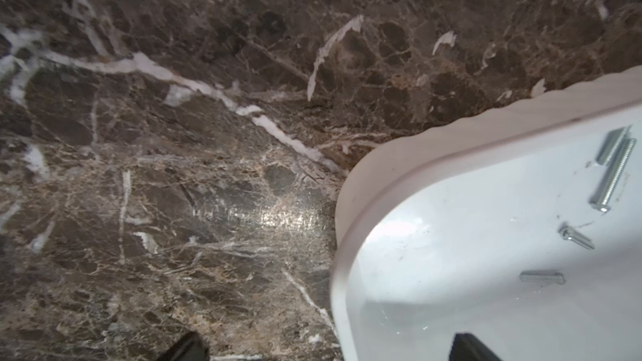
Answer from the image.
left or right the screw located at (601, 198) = right
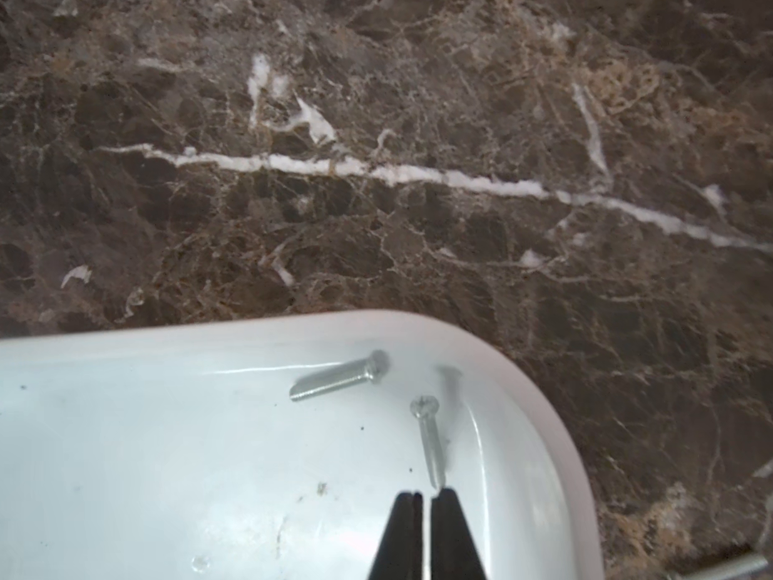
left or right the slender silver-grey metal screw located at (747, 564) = right
